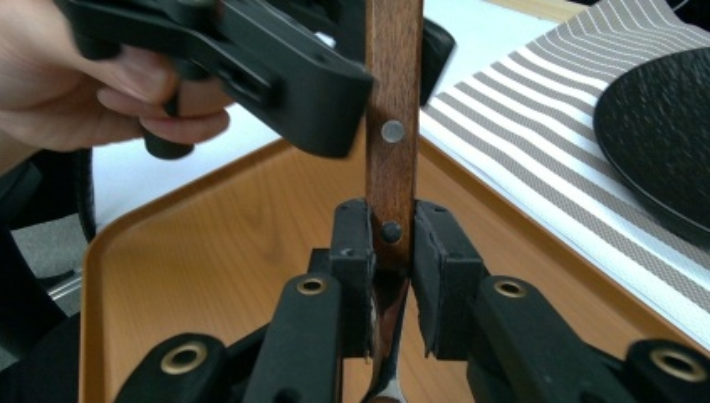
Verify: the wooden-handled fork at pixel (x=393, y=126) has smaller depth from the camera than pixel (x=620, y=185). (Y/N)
Y.
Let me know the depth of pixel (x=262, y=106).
About 92 millimetres.
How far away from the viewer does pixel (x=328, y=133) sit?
About 88 millimetres.
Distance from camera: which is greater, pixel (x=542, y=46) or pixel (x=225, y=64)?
Pixel (x=542, y=46).
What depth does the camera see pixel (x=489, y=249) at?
About 221 millimetres.
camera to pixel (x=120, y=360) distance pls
About 220 millimetres.
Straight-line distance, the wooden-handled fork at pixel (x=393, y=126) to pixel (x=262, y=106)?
About 34 millimetres.
